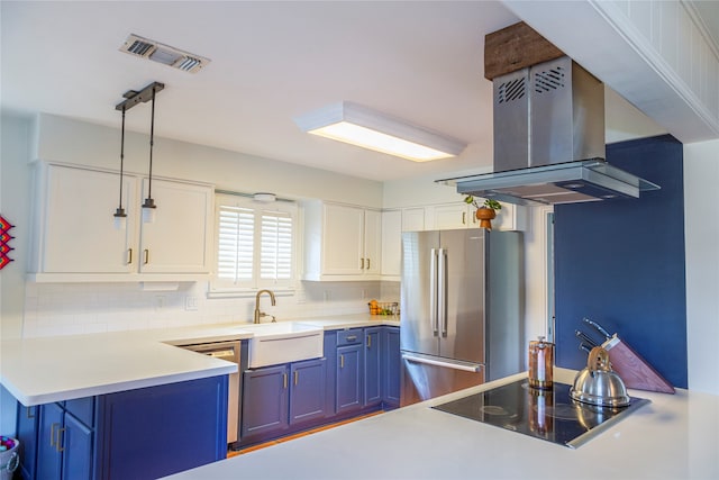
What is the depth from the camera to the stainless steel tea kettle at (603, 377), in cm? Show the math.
Opposite edges: (600, 346), (600, 406)
Real span across the view ≈ 23.3 cm
Span in the image = 406 − 346 = 60 px
Focal length ≈ 490 px
Distance from the camera = focal length × real span / span in the image = 490 × 23.3 / 60 = 190.3 cm
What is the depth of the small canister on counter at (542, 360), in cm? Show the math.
Opposite edges: (542, 338), (542, 389)
Real span across the view ≈ 22.0 cm
Span in the image = 389 − 338 = 51 px
Distance from the camera = focal length × real span / span in the image = 490 × 22.0 / 51 = 211.4 cm
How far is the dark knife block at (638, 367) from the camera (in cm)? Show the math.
Opposite edges: (611, 337), (673, 394)
Real span across the view ≈ 36.2 cm
Span in the image = √((673 − 611)² + (394 − 337)²) = 84 px
Distance from the camera = focal length × real span / span in the image = 490 × 36.2 / 84 = 211.2 cm
